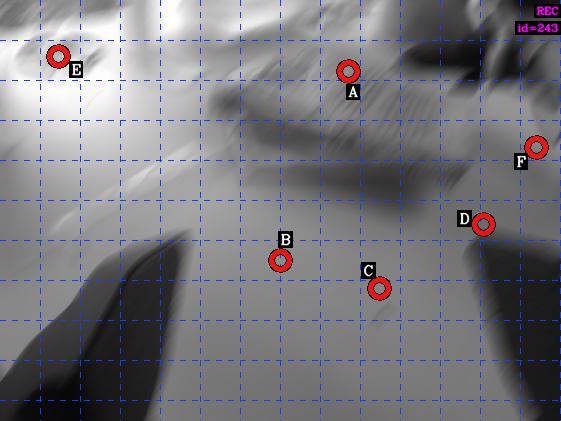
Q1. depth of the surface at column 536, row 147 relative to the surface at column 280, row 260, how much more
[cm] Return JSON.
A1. {"value_cm": 18.7}

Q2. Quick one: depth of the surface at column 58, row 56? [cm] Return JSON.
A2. {"value_cm": 50.2}

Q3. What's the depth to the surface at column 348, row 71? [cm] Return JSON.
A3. {"value_cm": 44.4}

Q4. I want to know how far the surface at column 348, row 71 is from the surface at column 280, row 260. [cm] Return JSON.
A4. {"value_cm": 23.5}

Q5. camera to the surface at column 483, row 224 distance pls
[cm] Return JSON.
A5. {"value_cm": 38.4}

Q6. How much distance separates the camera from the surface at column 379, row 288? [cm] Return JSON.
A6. {"value_cm": 30.7}

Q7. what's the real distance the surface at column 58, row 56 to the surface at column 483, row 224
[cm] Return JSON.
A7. {"value_cm": 50.3}

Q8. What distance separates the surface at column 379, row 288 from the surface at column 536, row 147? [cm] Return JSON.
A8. {"value_cm": 33.4}

